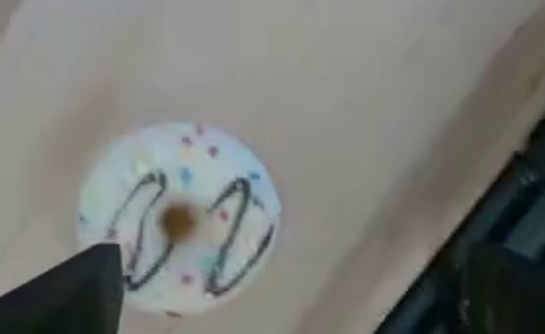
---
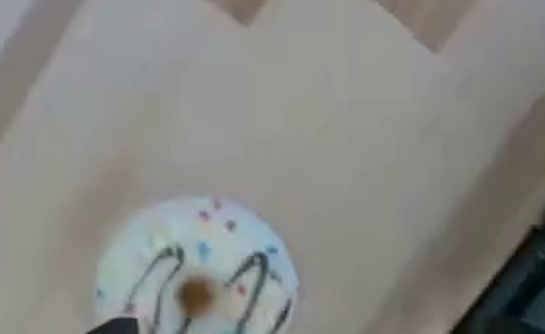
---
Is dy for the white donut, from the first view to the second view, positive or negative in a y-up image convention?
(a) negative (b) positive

a

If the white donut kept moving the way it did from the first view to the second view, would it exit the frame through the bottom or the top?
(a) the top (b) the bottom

b

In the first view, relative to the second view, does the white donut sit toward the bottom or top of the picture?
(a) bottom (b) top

b

